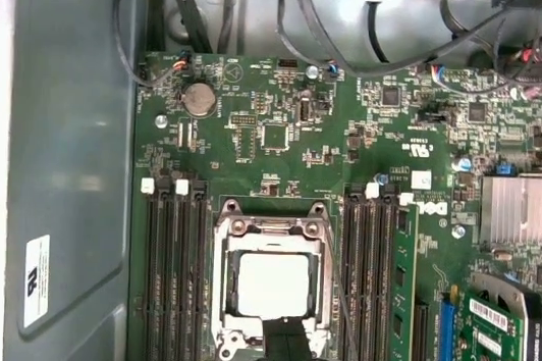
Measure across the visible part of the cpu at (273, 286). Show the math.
Real size ≈ 4.5 cm
Endpoints: (236, 285), (308, 287)
Apparent size = √((308 − 236)² + (287 − 285)²) = 72 px
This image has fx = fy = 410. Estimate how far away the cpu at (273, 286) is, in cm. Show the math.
Distance = focal length × real size ÷ apparent size = 410 × 4.5 ÷ 72 = 25.6 cm
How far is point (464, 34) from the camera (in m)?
0.247
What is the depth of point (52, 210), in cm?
15.5
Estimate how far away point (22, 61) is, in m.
0.128
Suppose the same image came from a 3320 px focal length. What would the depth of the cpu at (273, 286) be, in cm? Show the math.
Distance = focal length × real size ÷ apparent size = 3320 × 4.5 ÷ 72 = 207.5 cm
